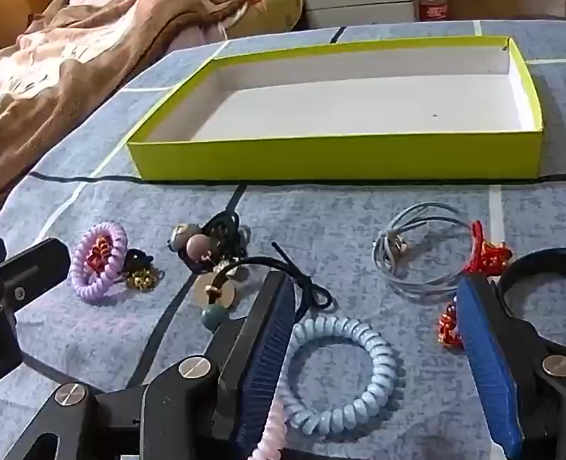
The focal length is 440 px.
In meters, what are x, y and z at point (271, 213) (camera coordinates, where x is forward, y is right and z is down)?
(0.251, -0.007, -0.009)

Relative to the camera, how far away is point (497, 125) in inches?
10.20

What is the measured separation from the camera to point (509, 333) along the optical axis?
3.29 inches

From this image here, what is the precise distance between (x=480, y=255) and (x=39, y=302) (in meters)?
0.26

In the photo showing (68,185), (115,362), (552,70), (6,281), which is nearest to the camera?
(6,281)

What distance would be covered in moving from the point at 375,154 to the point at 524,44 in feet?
0.80

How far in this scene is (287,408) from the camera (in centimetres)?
16.0

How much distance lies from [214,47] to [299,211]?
0.37 m

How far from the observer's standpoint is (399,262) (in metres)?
0.20

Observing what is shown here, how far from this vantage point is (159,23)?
33.48 inches

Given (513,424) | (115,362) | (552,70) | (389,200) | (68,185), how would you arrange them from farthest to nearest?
(68,185)
(552,70)
(389,200)
(115,362)
(513,424)

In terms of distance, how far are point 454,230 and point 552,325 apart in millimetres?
74

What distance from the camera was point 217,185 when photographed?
11.50 inches

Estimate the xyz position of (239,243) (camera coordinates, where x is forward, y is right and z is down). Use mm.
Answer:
(242, -24, 8)

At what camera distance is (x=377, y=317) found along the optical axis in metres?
0.19

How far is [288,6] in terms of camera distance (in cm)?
130.8

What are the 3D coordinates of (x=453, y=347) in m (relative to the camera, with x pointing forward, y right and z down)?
(0.164, 0.067, 0.050)

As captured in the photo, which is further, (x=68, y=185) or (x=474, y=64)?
(x=68, y=185)

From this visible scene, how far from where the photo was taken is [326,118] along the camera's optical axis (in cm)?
31.8

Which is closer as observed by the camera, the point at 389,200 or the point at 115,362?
the point at 115,362

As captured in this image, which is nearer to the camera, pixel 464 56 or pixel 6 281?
pixel 6 281

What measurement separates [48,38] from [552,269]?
5.807 feet

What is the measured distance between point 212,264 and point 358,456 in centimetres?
12.5
